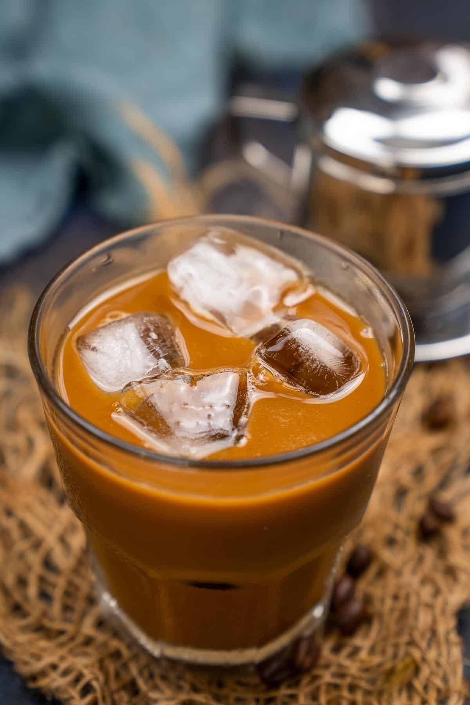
For a two-finger grasp, how wide is the clear glass tumbler near <212, 512>? Give it in m.
0.072
Tell me how far it is between the glass rim near <247, 461> and the melting ice cube near <187, 411>. Give it in m.
0.028
Along its longest axis, how long is the glass rim near <247, 461>? Give it in m.
0.084
Give the depth of the glass rim near <247, 461> relative to the camera. Give it in m.
0.245
Longest visible extent of the clear glass tumbler near <212, 512>? Give it in m.
0.102
From end to end, how long is the glass base near <209, 653>? Give it in m.
0.055
Determine the length of the melting ice cube near <187, 411>. Give it in m.
0.030
